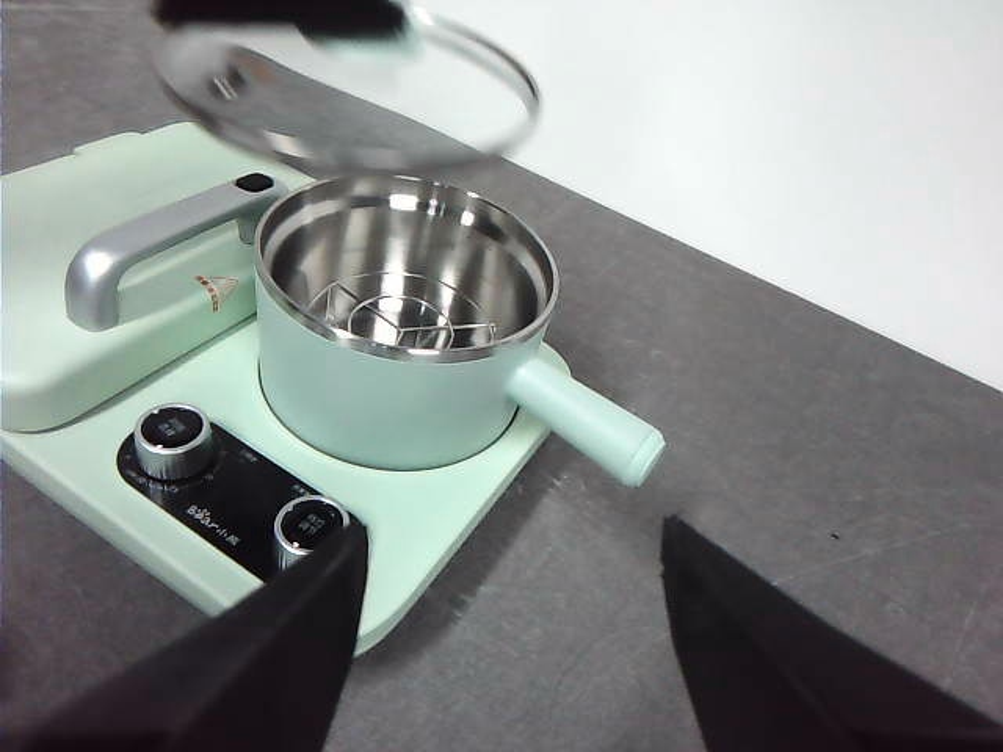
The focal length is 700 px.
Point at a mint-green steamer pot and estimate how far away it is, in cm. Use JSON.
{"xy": [409, 293], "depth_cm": 42.2}
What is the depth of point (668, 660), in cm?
38.8
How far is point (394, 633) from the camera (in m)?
0.364
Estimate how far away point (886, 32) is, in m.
0.579
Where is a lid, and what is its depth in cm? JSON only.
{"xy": [430, 94], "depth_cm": 80.5}
